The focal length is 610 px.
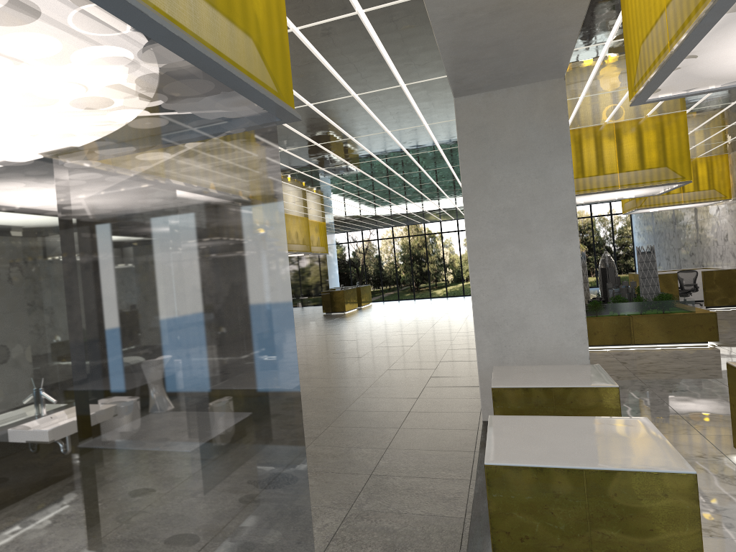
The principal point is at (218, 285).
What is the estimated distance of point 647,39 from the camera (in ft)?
18.0

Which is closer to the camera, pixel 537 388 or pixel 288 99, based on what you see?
pixel 288 99

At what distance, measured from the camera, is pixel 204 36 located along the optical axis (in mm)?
3326

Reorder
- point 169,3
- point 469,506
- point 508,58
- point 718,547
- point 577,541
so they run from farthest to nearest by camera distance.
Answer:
point 508,58 → point 469,506 → point 718,547 → point 577,541 → point 169,3

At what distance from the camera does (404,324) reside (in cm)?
2829

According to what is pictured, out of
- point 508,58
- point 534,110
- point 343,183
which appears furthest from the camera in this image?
point 343,183

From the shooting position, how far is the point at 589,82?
12.0 m

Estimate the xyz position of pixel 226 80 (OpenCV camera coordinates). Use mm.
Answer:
(51, -1225, 3676)

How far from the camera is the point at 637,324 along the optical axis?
16.1 meters

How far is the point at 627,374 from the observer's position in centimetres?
1291

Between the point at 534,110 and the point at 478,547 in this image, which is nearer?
the point at 478,547

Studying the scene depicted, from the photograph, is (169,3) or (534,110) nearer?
(169,3)

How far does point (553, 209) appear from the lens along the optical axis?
9.61m

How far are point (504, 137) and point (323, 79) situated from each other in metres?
3.06

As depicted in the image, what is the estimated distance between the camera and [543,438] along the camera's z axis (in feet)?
16.5

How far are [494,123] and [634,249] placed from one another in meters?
40.0

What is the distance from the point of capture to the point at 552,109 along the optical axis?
956cm

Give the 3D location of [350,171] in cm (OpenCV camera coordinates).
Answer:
(429, -371, 1996)

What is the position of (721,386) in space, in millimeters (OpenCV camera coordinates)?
(9099, 1831, 11120)

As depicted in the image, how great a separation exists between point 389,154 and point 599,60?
23.4 feet

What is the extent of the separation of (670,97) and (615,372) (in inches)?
348

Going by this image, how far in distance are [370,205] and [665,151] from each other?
1627 cm

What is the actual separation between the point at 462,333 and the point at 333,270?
26.7 m
